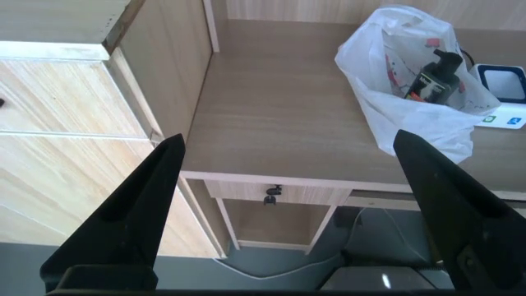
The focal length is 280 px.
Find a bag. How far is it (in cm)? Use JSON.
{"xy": [384, 54], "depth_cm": 57.1}
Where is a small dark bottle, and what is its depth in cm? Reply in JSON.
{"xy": [437, 81], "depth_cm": 45.5}
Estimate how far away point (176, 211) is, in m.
0.59
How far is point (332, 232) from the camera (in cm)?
109.3
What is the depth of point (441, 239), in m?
0.10
